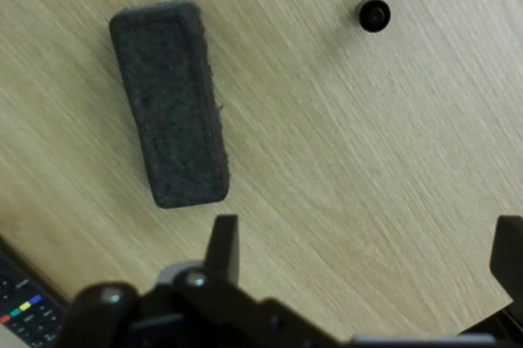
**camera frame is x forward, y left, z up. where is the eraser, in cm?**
(29.0, 6.4, 4.4)

